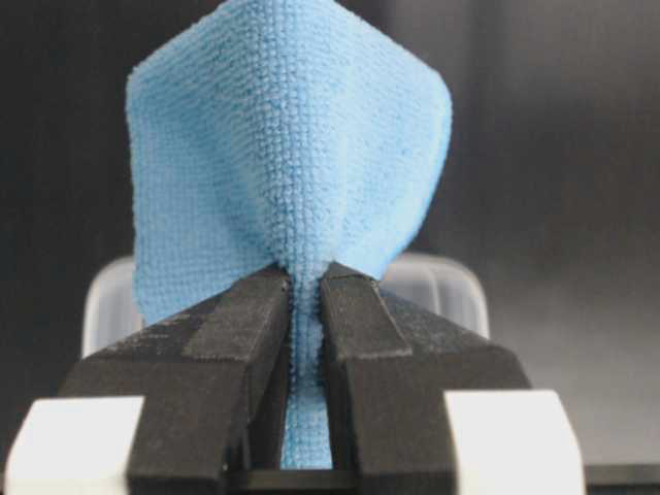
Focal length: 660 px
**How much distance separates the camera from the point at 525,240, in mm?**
374

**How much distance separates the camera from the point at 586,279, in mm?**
377

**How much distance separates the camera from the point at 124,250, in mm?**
374

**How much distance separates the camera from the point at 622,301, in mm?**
379

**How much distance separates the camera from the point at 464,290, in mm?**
378

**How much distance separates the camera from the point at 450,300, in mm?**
381

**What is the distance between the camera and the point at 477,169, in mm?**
371

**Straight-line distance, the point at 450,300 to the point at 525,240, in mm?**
55

